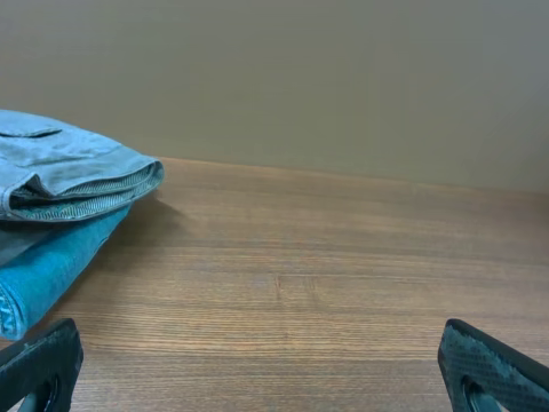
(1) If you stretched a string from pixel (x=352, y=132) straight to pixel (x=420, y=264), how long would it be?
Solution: 25.8 centimeters.
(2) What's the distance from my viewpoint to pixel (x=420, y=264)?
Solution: 44.9 centimeters.
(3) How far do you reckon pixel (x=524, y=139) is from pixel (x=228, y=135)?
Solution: 51.7 centimeters.
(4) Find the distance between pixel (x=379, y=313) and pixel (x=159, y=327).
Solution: 20.5 centimeters.
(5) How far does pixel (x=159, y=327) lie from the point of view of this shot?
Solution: 30.3 centimeters.
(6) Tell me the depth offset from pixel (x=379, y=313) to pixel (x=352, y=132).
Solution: 25.2 centimeters.
